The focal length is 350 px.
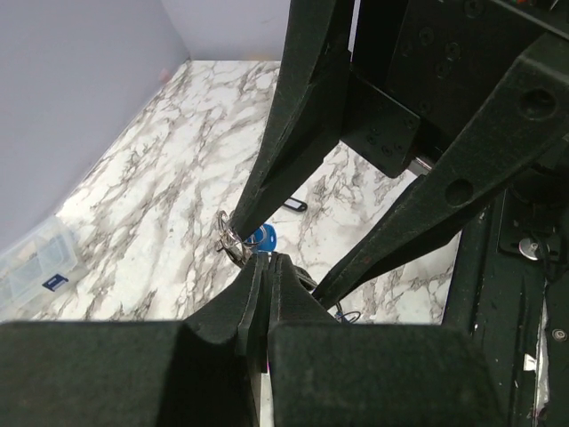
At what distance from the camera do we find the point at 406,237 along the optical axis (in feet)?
0.41

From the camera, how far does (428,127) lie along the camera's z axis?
0.14 m

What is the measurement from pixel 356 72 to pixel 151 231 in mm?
509

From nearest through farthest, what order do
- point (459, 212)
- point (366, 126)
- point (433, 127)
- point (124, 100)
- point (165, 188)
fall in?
point (459, 212)
point (433, 127)
point (366, 126)
point (165, 188)
point (124, 100)

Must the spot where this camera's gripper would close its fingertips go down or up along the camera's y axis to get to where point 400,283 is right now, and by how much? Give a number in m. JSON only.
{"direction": "down", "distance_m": 0.061}

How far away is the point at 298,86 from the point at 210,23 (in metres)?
0.81

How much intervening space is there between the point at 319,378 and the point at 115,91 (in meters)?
0.87

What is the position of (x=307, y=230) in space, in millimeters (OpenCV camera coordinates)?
(28, 19, 501)

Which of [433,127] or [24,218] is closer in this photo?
[433,127]

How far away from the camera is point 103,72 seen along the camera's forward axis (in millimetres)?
720

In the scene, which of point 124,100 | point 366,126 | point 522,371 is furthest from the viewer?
point 124,100

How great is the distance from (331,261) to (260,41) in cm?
57.6

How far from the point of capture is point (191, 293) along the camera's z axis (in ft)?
1.61

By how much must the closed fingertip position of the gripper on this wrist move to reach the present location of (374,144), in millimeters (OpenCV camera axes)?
(49, -54, 20)

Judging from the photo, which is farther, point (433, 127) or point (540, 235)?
point (540, 235)

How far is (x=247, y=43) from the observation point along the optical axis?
0.81 metres

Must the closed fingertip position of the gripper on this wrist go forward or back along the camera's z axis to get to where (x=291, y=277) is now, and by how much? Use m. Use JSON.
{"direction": "back", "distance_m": 0.037}

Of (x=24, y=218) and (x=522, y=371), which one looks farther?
(x=24, y=218)

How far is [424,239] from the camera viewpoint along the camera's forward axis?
0.14 m

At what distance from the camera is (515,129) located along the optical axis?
0.09 m

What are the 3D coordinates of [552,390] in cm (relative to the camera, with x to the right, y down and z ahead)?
(25.0, 16.3, 32.6)

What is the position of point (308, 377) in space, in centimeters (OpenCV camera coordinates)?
(0.2, 1.4, 3.0)

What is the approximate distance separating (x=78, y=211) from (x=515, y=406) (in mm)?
725

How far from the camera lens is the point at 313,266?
46.6cm

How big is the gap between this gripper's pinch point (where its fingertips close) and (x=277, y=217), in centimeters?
38.0

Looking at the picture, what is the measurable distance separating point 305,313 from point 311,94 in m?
0.09

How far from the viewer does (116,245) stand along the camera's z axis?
1.912ft
